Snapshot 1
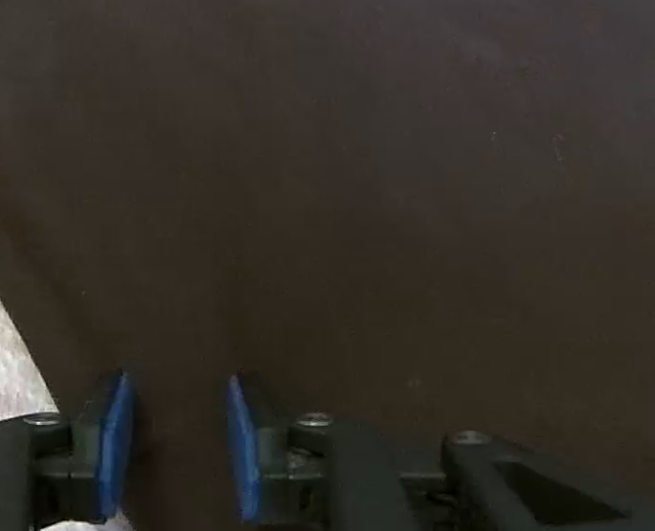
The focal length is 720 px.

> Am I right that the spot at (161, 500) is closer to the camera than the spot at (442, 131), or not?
yes
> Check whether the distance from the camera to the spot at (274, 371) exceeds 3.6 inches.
yes
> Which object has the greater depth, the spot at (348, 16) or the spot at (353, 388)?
spot at (348, 16)
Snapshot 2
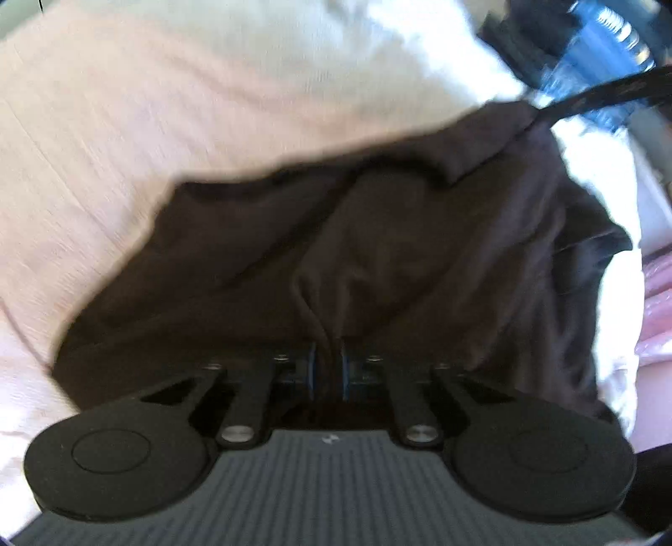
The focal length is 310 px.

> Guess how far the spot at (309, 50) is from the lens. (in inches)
12.4
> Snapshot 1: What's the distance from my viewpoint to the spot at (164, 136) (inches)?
7.3
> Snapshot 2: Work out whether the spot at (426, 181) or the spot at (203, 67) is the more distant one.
spot at (203, 67)
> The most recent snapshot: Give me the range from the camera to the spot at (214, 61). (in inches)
11.0
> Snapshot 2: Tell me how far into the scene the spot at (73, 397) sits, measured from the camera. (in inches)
5.1
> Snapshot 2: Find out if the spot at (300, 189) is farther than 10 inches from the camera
no
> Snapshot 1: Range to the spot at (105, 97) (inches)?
7.5
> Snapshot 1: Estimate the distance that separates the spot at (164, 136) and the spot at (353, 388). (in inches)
3.3
